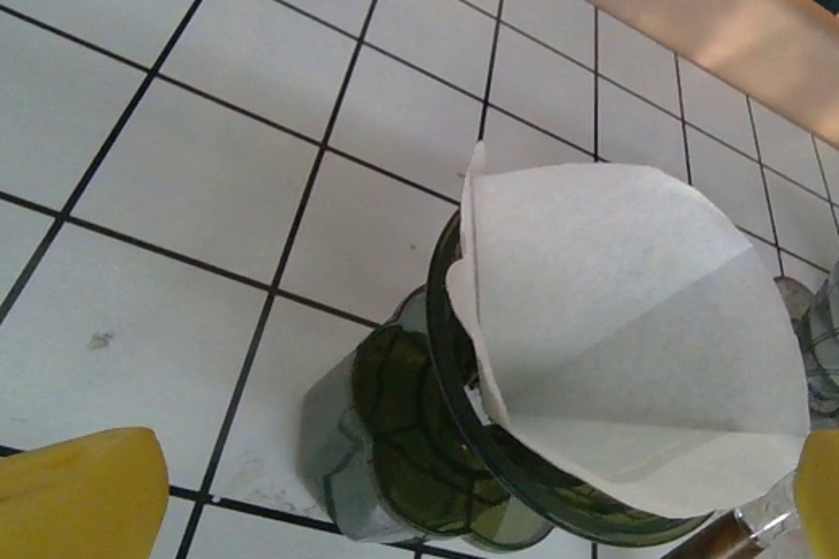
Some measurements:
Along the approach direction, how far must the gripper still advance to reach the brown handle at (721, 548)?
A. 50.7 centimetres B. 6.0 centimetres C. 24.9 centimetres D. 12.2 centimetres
D
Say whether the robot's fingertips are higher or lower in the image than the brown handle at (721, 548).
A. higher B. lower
A
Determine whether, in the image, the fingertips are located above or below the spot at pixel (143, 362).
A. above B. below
B
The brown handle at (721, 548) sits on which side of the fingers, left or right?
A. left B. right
B
